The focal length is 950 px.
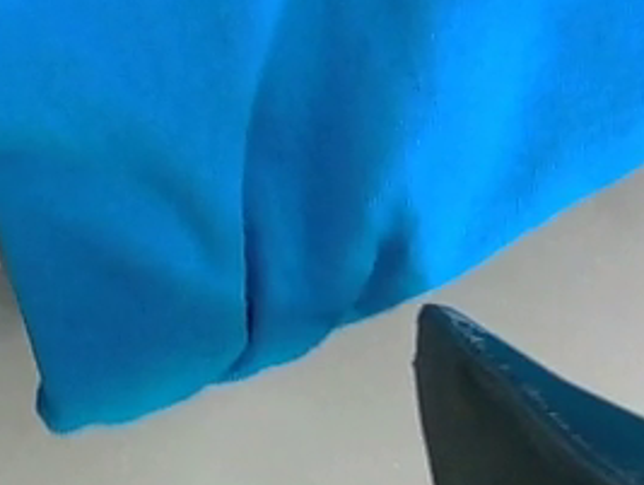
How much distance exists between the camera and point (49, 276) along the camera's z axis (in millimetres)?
122

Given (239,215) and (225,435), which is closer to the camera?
(239,215)

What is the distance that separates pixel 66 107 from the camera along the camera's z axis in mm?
117

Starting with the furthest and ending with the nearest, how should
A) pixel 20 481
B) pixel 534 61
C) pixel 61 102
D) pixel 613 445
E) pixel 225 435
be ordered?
pixel 225 435
pixel 20 481
pixel 534 61
pixel 61 102
pixel 613 445

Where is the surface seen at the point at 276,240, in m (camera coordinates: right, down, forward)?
(-0.007, 0.000, 0.131)

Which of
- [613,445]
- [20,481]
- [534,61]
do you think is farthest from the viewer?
[20,481]

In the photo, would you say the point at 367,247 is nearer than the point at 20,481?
Yes

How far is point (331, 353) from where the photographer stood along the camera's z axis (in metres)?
0.195

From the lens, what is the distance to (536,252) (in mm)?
214

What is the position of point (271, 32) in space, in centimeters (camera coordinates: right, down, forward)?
(-0.7, -2.7, 12.3)

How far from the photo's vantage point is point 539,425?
10.1 cm

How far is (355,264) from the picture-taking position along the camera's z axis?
137 mm

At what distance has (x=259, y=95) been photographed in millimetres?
125

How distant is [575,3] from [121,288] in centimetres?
7.7

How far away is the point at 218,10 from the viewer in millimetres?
118

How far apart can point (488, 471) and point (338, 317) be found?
35 mm

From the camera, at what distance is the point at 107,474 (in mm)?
179

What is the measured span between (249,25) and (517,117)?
45 mm

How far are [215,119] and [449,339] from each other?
0.044m

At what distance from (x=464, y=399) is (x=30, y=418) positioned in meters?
0.080

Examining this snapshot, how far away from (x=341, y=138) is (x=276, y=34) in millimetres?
17

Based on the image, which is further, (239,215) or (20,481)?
(20,481)

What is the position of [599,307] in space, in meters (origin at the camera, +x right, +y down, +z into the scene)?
(0.064, 0.015, 0.233)
